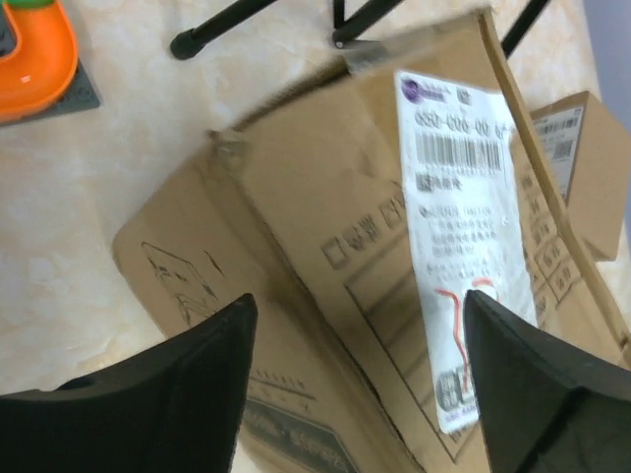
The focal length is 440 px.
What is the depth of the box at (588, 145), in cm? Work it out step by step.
True size ≈ 17.5 cm
Edges: (570, 95), (620, 228)
Apparent size = √((620 - 570)² + (228 - 95)²) = 142 px
Depth = focal length × true size / apparent size = 440 × 17.5 / 142 = 54.2 cm
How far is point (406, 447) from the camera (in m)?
0.151
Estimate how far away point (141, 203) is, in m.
0.330
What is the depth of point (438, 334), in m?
0.162
